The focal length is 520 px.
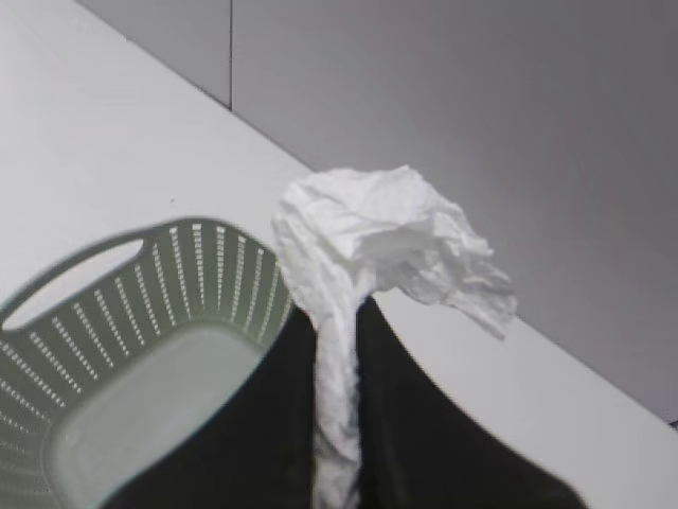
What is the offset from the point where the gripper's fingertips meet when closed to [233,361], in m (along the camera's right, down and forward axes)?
(-0.061, 0.047, 0.180)

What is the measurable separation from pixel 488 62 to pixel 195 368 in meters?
0.225

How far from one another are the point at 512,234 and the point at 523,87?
96 millimetres

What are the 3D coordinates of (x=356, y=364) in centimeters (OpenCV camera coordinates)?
(0.3, 2.3, 9.4)

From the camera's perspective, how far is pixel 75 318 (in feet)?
0.789

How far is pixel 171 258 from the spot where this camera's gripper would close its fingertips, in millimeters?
166

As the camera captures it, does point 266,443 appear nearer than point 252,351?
Yes

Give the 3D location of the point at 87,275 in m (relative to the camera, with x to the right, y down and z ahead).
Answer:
(-0.153, 0.024, 0.316)

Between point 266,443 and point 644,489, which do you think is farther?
point 644,489

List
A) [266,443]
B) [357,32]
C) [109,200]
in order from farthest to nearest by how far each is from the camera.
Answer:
1. [109,200]
2. [357,32]
3. [266,443]

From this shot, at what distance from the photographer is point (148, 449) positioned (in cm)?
26.7

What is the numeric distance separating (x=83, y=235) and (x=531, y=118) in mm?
276

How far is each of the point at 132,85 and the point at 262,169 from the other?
133mm

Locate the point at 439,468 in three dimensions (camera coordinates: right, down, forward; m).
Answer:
(0.011, 0.027, 0.061)

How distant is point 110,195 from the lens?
0.357 metres

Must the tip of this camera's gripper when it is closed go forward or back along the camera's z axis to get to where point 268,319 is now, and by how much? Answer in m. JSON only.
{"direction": "forward", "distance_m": 0.166}

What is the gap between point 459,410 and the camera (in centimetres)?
7.7

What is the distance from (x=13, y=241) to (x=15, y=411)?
130mm

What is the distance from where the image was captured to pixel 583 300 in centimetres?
30.8

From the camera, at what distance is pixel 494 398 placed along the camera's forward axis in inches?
12.50

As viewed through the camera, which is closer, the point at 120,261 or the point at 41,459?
the point at 41,459

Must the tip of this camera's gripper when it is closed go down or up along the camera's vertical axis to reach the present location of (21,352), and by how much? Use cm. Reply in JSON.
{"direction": "down", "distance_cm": 2.5}

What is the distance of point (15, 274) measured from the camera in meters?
0.312

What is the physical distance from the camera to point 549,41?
22.8 centimetres

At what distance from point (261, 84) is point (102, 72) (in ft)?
0.479

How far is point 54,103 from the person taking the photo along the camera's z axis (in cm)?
39.9

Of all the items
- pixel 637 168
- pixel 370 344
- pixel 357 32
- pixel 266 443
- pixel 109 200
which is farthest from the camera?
pixel 109 200
